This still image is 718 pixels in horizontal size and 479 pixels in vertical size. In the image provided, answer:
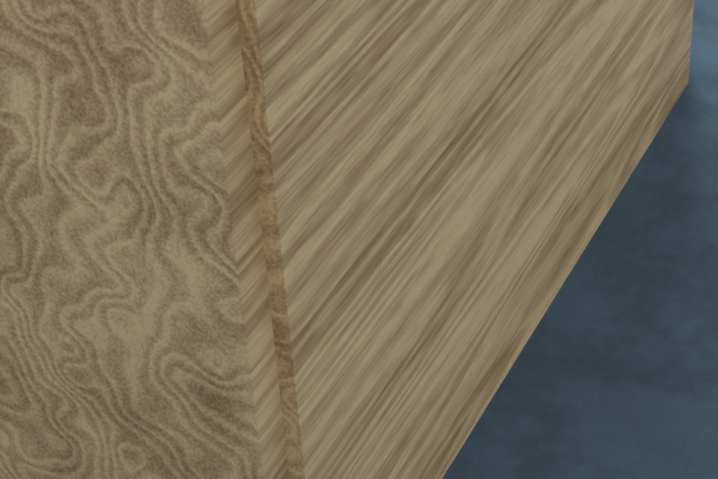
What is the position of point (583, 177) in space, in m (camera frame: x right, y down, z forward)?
(0.060, -0.017, 0.441)

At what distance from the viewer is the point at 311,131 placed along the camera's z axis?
282 millimetres

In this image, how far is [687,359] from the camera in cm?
41.9

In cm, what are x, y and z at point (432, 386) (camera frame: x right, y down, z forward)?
(1.7, 3.3, 36.8)

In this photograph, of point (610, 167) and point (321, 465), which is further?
point (610, 167)

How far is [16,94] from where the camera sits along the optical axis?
0.277 m

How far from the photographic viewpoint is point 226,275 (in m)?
0.278

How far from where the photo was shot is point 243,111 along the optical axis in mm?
266

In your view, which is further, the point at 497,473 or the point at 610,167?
the point at 610,167

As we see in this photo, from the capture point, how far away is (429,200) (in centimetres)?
34.1

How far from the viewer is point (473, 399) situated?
1.305 ft

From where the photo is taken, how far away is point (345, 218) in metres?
0.304

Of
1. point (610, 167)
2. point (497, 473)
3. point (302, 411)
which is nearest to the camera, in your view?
point (302, 411)

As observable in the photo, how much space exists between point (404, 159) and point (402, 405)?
0.195 ft

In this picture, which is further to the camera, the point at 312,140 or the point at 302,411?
the point at 302,411

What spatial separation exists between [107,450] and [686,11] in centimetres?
26.2

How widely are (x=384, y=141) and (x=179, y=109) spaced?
0.199ft

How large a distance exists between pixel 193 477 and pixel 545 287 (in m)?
0.147

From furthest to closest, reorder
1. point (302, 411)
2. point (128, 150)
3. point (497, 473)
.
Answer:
point (497, 473) → point (302, 411) → point (128, 150)

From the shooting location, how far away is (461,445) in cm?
39.7

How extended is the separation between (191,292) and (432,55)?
7.5 centimetres

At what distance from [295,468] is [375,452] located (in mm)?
35

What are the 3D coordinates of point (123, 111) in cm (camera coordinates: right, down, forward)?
(-3.8, -2.1, 26.7)
